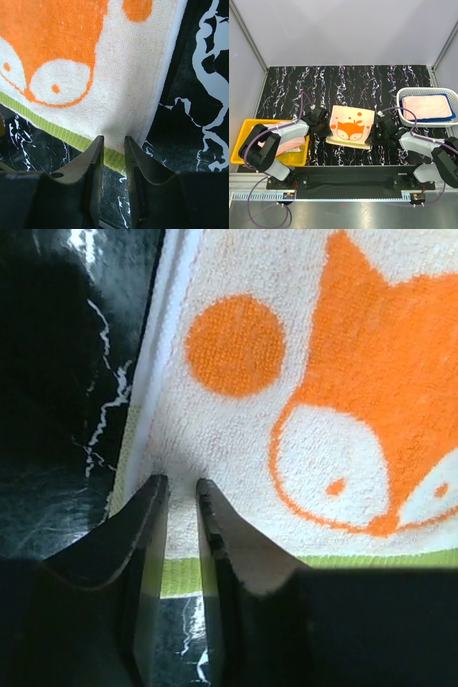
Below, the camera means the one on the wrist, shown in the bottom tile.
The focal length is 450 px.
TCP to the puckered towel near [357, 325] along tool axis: 3.7 cm
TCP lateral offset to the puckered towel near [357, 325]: right by 5.7 cm
